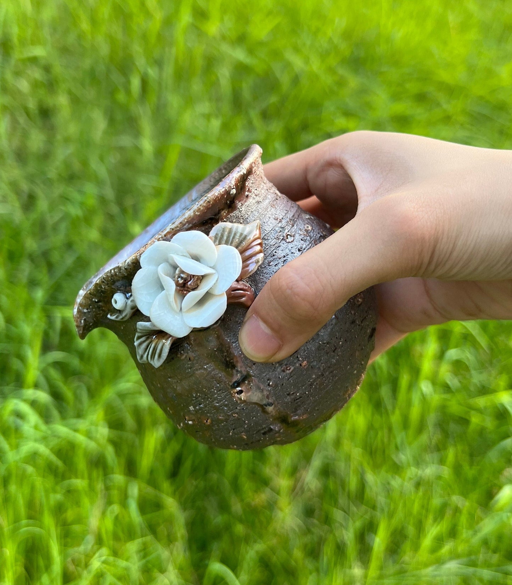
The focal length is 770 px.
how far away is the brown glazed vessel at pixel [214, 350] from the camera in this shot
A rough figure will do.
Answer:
24 cm
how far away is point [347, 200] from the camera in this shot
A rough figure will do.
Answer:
33 cm
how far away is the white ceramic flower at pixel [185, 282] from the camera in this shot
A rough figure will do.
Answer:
23 cm
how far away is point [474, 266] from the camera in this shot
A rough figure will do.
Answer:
25 cm
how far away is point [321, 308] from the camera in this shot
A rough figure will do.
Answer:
23 cm
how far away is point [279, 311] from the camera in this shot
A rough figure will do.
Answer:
23 cm
